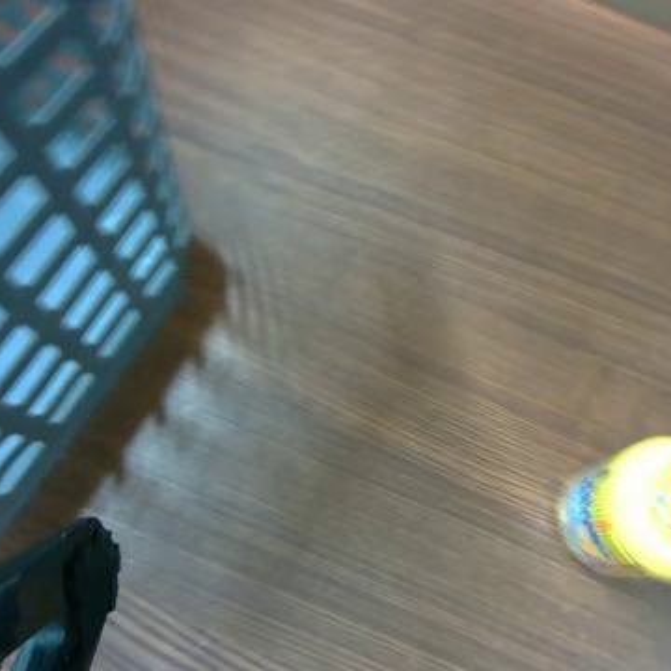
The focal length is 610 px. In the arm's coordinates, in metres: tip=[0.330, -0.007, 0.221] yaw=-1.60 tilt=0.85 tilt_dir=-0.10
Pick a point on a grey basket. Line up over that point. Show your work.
Grey basket: pixel (4, 233)
Where the gripper would land: (374, 572)
Offset right in the image ≈ -0.120 m
Offset up in the image ≈ 0.092 m
Image right, in the arm's axes = (cos(yaw), sin(yaw)) = (cos(-1.60), sin(-1.60)) = (-0.029, -1.000)
Image up, in the arm's axes = (-sin(yaw), cos(yaw)) = (1.000, -0.029)
Move = offset right · image right + offset up · image up = -0.120 · (-0.029, -1.000) + 0.092 · (1.000, -0.029) = (0.095, 0.117) m
Target = tip + move = (0.330, -0.007) + (0.095, 0.117) = (0.425, 0.110) m
Distance to move = √(0.095² + 0.117²) = 0.151 m
Lined up already (within 0.02 m)? 0.151 ≥ 0.02, so no
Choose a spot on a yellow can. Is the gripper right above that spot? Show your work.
Yellow can: pixel (651, 504)
Where the gripper would land: (374, 572)
Offset right in the image ≈ 0.107 m
Offset up in the image ≈ 0.025 m
Image right, in the arm's axes = (cos(yaw), sin(yaw)) = (cos(-1.60), sin(-1.60)) = (-0.029, -1.000)
Image up, in the arm's axes = (-sin(yaw), cos(yaw)) = (1.000, -0.029)
Move = offset right · image right + offset up · image up = 0.107 · (-0.029, -1.000) + 0.025 · (1.000, -0.029) = (0.022, -0.108) m
Target = tip + move = (0.330, -0.007) + (0.022, -0.108) = (0.352, -0.115) m
Distance to move = √(0.022² + (-0.108)²) = 0.110 m
Lined up (within 0.02 m)? 0.110 ≥ 0.02, so no
